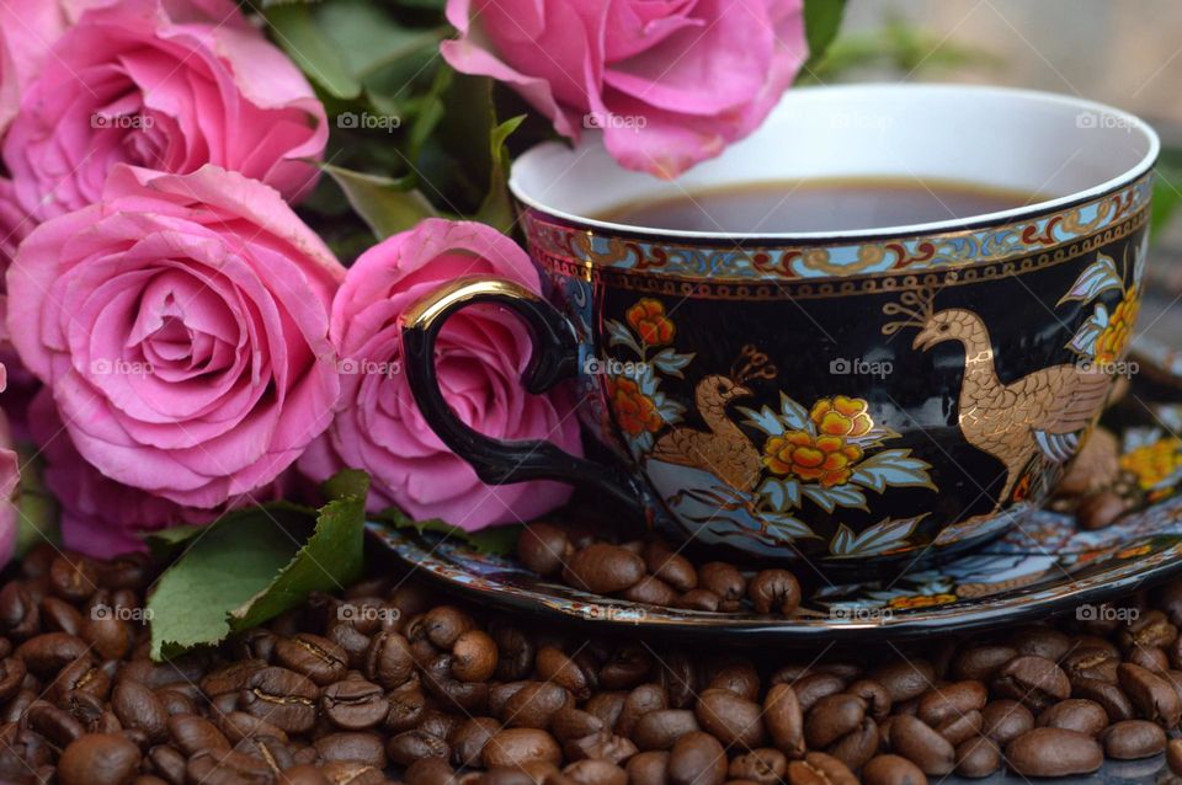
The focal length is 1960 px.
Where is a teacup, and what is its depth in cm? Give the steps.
Pixel: (829, 326)
Endpoints: (422, 406), (1143, 265)
Size in the image = √((1143 − 422)² + (406 − 265)²) = 735 px
True size ≈ 10.1 cm
Depth = focal length × true size / size in the image = 1960 × 10.1 / 735 = 26.9 cm
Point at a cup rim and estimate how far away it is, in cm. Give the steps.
Pixel: (873, 231)
Endpoints: (518, 202), (1159, 153)
Size in the image = √((1159 − 518)² + (202 − 153)²) = 643 px
True size ≈ 8.5 cm
Depth = focal length × true size / size in the image = 1960 × 8.5 / 643 = 25.9 cm
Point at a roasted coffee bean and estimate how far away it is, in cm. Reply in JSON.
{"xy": [521, 748], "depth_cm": 25.5}
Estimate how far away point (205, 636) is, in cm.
27.9
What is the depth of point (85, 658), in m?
0.279
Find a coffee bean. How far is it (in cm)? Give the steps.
Pixel: (1053, 753)
Endpoints: (1005, 752), (1103, 753)
Size in the image = √((1103 − 1005)² + (753 − 752)²) = 98 px
True size ≈ 1.3 cm
Depth = focal length × true size / size in the image = 1960 × 1.3 / 98 = 26.0 cm
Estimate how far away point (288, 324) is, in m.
0.285
